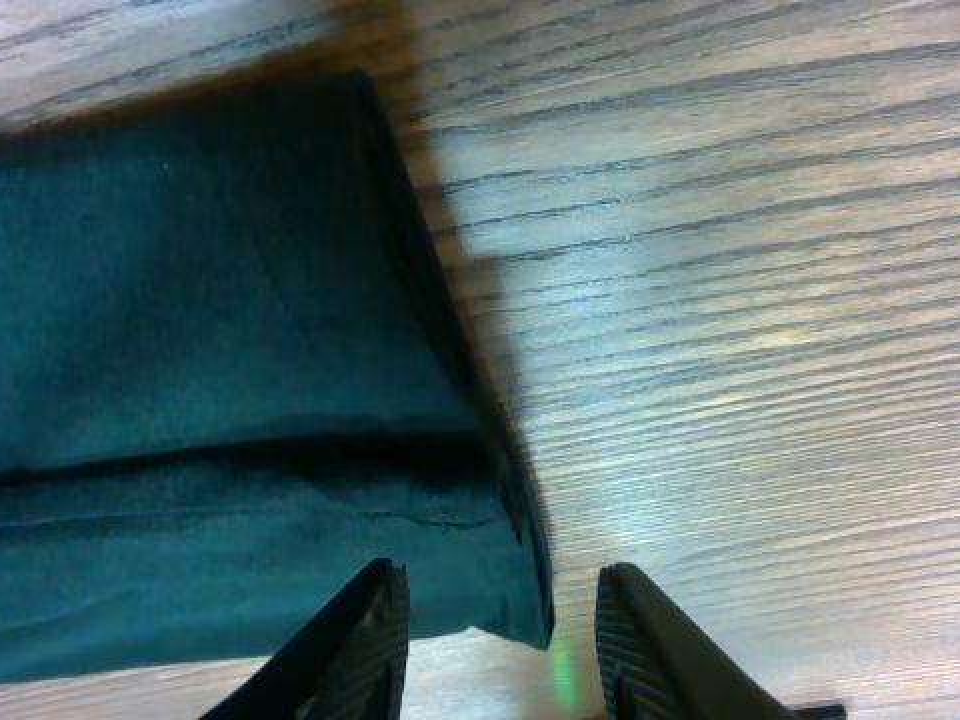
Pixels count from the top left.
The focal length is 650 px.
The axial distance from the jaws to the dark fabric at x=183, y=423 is 2 inches.
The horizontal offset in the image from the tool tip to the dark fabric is 3 inches to the left.
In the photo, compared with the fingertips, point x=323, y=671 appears lower.
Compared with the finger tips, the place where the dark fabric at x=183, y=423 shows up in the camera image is higher.
